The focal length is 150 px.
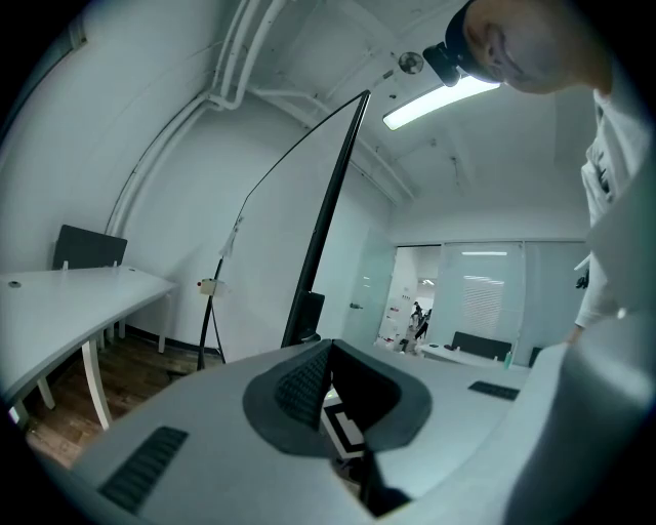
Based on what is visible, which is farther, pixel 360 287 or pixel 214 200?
pixel 360 287

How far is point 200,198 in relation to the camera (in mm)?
1383

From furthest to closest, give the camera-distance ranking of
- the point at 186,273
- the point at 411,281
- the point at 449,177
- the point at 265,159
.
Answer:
the point at 411,281 → the point at 449,177 → the point at 265,159 → the point at 186,273

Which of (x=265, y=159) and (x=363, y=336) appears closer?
(x=265, y=159)

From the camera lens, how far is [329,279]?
7.672ft

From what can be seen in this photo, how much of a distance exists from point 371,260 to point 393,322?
1.477m

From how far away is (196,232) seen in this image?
138.1 centimetres

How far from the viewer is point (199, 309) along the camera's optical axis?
4.572ft

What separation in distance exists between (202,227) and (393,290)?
3.321m

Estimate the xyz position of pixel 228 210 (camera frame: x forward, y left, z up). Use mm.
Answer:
(1568, 1159, 602)

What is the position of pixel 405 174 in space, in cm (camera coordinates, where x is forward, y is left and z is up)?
(267.0, -155.2, 175.8)

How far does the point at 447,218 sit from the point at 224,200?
135.19 inches

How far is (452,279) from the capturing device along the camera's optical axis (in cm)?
201.4

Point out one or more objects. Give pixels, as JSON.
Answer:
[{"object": "board", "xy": [330, 194]}]

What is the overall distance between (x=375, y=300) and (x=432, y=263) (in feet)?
4.371

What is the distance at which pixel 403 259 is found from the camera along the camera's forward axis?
3154 mm

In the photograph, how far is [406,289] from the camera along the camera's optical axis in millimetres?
3246

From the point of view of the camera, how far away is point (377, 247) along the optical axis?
110.05 inches
